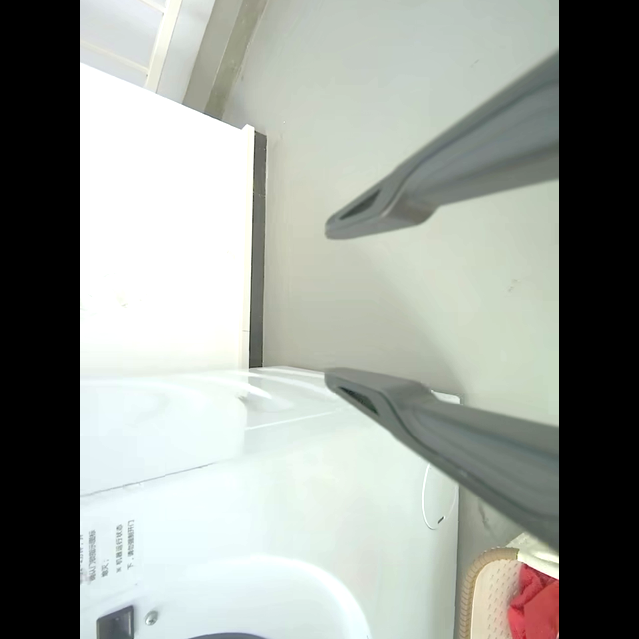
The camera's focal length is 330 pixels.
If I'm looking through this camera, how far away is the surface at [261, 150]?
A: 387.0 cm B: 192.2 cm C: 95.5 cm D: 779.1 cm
C: 95.5 cm
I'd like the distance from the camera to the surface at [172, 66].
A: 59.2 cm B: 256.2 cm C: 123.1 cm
C: 123.1 cm
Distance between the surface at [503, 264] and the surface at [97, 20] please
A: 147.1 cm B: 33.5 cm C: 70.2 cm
A: 147.1 cm
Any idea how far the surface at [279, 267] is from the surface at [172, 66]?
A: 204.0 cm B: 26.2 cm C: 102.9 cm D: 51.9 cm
C: 102.9 cm
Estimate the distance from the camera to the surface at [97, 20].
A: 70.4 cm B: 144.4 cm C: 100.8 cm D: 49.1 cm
C: 100.8 cm
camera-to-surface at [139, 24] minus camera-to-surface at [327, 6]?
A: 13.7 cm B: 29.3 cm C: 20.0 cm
B: 29.3 cm
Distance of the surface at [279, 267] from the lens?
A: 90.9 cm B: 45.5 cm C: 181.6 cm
A: 90.9 cm
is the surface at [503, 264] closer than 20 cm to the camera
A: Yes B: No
B: No
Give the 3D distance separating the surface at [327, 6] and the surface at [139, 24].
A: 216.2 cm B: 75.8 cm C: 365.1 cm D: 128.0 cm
B: 75.8 cm
